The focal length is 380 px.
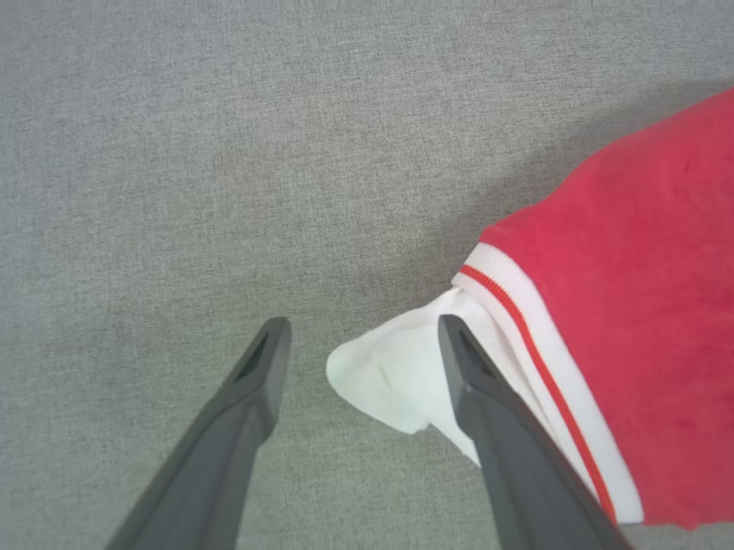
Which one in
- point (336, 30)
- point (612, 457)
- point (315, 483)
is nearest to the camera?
point (612, 457)

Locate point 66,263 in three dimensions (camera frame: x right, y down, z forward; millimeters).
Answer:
(-143, -5, 175)

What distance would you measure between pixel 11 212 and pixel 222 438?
199 millimetres

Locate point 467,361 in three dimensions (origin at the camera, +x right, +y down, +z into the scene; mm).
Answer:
(22, 19, 84)

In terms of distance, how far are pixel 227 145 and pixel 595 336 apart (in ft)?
0.582

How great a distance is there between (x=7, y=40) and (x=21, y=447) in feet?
0.740

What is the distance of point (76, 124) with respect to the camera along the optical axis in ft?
0.621

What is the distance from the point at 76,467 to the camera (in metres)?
0.163

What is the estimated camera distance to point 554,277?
122mm

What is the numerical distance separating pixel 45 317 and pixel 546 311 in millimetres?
214

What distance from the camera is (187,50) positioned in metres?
0.195

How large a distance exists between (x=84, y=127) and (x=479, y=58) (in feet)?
0.680

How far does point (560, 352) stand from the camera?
0.399 feet

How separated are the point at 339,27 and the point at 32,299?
0.668 ft

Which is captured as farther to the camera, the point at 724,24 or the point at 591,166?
the point at 724,24

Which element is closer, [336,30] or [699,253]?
[699,253]

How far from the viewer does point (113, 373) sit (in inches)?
6.57

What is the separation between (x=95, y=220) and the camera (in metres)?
0.178

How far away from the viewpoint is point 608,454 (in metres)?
0.122

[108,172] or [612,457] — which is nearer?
[612,457]

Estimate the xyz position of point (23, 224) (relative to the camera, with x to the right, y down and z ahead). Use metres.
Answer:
(-0.171, -0.025, 0.180)

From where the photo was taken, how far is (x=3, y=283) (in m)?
0.175

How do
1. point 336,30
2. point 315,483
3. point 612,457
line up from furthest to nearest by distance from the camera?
1. point 336,30
2. point 315,483
3. point 612,457
